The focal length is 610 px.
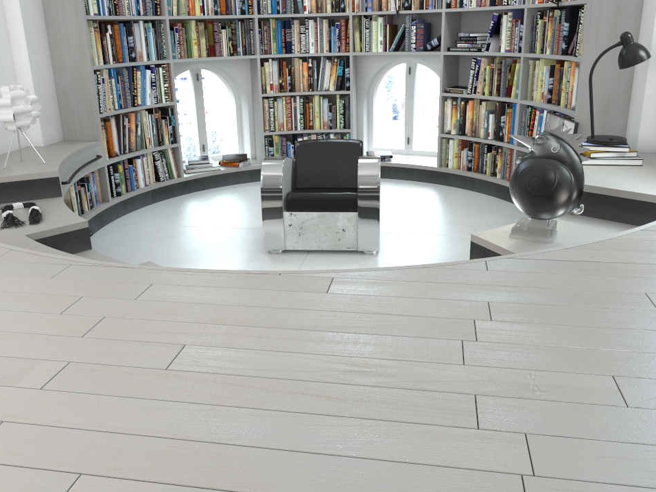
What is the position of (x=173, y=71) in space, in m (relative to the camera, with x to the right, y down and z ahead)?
(-1.43, -1.61, 5.56)

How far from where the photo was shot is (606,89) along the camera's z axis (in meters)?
4.15

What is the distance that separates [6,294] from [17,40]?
3209 mm

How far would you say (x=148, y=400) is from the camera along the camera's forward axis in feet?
4.76

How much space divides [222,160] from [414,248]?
2672 mm

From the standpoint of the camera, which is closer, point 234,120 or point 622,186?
point 622,186

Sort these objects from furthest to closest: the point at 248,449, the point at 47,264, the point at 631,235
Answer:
the point at 631,235
the point at 47,264
the point at 248,449

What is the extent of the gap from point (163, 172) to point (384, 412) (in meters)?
4.81

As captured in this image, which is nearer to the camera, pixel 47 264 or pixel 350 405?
pixel 350 405

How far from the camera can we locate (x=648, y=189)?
313cm

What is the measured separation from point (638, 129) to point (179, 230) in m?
3.42

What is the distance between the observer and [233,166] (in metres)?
6.27

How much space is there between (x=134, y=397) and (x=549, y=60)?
4.49 metres

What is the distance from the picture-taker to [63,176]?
13.7ft

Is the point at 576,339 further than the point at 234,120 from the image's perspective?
No

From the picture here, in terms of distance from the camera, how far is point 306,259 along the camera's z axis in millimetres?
4230

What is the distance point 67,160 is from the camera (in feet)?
14.2

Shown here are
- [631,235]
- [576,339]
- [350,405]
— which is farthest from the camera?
[631,235]

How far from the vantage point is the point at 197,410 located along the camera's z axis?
55.5 inches

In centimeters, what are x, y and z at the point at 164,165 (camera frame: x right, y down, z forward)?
(-155, -77, 573)

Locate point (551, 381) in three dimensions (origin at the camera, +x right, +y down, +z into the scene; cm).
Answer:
(54, 33, 150)

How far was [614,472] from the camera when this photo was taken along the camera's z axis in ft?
3.92

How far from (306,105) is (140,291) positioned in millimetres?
4560
